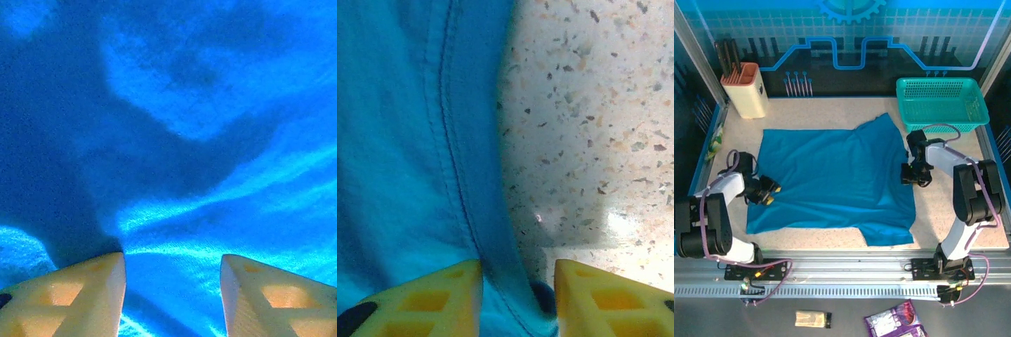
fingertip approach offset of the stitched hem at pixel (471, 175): 9 millimeters
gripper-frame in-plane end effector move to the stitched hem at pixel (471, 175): 15 millimeters left / 32 millimeters up
